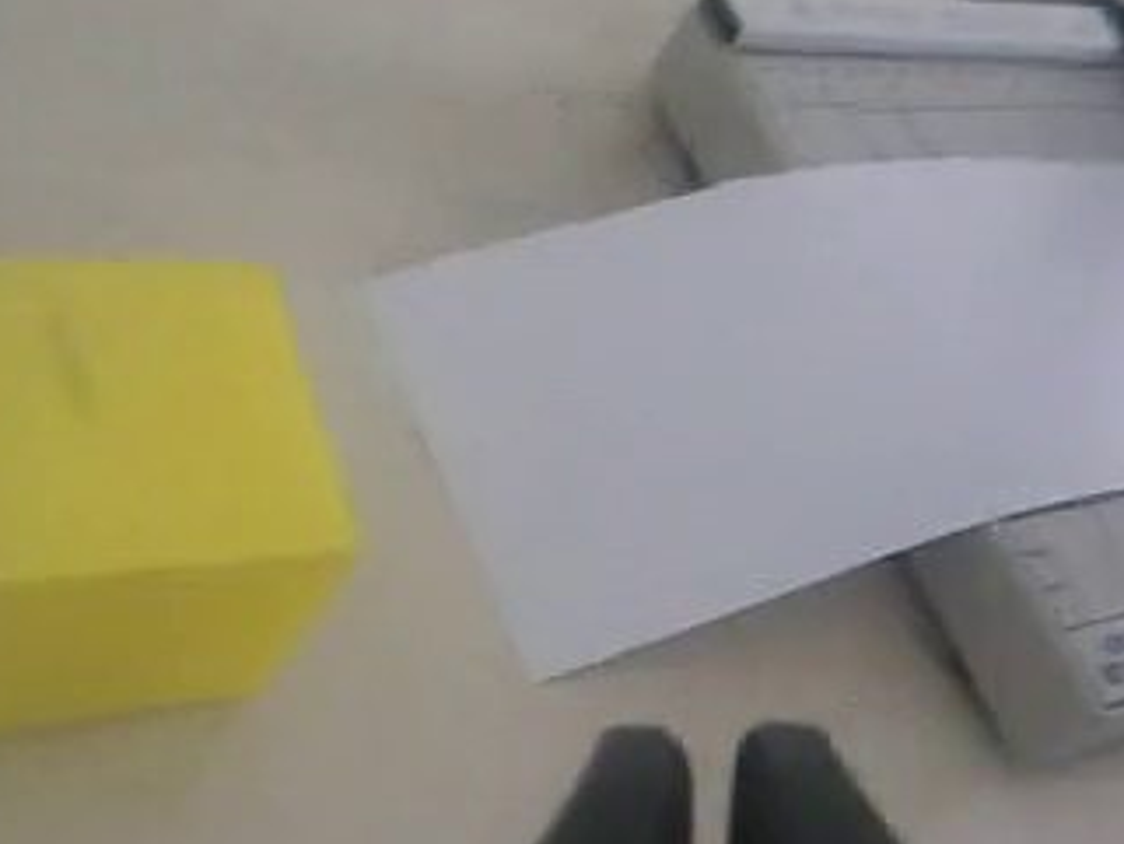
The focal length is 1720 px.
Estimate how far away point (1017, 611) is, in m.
0.404
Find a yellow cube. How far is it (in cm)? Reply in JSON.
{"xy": [103, 492], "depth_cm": 27.6}
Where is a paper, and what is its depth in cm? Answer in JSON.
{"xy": [856, 386], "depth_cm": 41.9}
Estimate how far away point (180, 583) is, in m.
0.279
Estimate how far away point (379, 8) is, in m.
0.461
